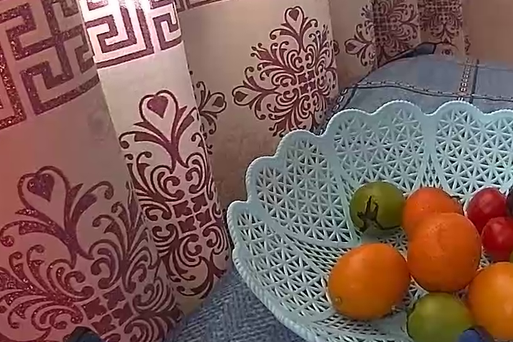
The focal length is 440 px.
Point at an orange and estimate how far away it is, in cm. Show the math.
Position in the image: (369, 280)
Edges: (331, 300), (406, 262)
Size in the image = sqrt((406 - 331)**2 + (300 - 262)**2) = 84 px
Real size ~ 4.2 cm
Depth = focal length * real size / size in the image = 440 * 4.2 / 84 = 22.0 cm
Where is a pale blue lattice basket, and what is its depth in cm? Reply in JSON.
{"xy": [290, 232], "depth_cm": 25.1}
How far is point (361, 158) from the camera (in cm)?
29.6
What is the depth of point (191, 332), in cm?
22.5
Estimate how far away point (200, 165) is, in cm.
24.8
